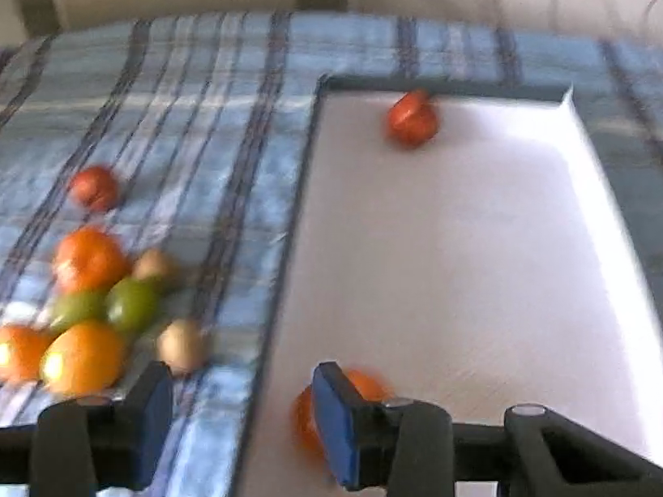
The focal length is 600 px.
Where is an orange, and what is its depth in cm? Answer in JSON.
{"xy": [85, 362], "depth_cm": 26.2}
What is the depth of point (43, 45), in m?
0.565
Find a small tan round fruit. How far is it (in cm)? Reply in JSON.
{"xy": [180, 344], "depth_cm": 27.0}
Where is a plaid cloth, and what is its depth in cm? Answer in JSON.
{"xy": [198, 109], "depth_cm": 45.4}
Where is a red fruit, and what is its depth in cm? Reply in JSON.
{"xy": [414, 120], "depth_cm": 35.6}
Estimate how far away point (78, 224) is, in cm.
37.1
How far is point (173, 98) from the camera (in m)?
0.472
